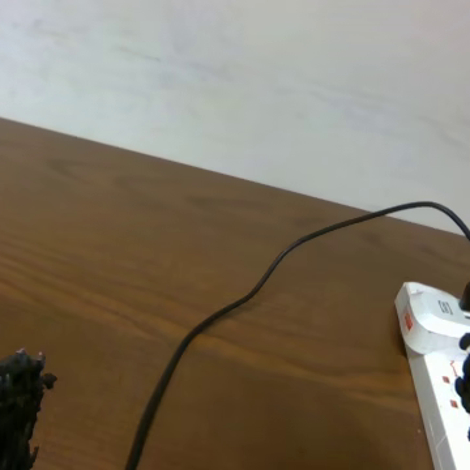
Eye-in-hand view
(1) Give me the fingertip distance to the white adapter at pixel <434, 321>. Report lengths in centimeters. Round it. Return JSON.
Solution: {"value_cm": 28}
